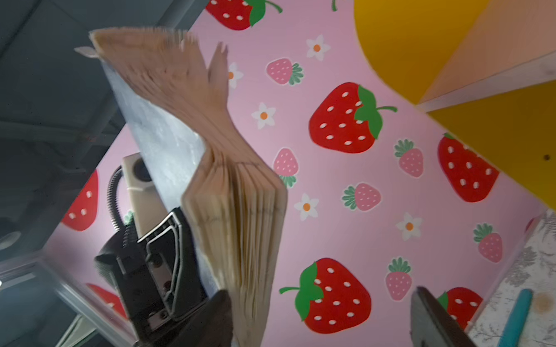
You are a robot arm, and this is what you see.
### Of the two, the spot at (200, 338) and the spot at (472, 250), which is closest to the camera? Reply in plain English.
Should be the spot at (200, 338).

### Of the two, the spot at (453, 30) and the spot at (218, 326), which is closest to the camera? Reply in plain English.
Should be the spot at (218, 326).

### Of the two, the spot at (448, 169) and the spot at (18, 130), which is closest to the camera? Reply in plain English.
Should be the spot at (448, 169).

